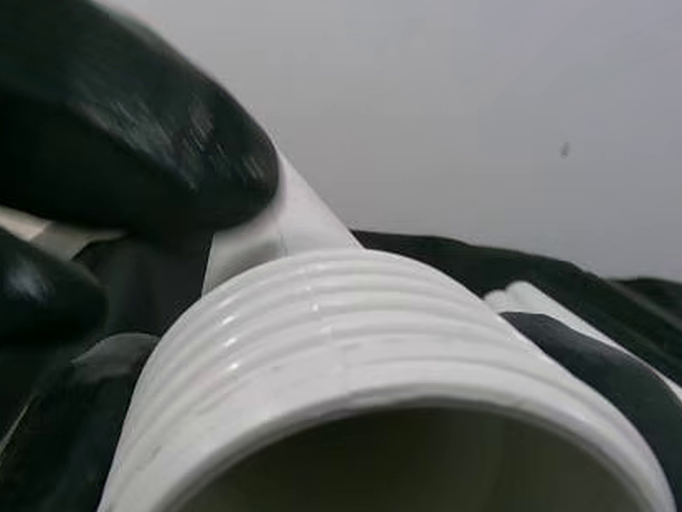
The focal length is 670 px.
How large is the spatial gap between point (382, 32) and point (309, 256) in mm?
563

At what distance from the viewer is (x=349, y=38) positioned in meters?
0.59

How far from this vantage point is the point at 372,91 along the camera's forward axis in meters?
0.61

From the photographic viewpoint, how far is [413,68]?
1.990 ft

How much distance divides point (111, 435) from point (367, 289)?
2.8 centimetres

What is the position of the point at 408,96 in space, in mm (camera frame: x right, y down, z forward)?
(59, -142, 612)

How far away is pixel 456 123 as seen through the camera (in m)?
0.62

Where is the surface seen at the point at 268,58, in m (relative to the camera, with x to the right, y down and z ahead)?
(-0.065, -0.173, 0.591)

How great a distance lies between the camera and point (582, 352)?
7.2cm

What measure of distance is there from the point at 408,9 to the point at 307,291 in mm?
575

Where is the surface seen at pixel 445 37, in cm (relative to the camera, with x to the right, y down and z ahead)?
(8.9, -19.0, 60.2)

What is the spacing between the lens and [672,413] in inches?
2.57

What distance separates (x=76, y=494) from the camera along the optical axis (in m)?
0.06

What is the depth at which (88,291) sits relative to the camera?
4.70 inches

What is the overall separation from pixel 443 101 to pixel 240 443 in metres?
0.59

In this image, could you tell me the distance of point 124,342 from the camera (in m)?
0.07

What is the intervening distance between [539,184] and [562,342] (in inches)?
23.47
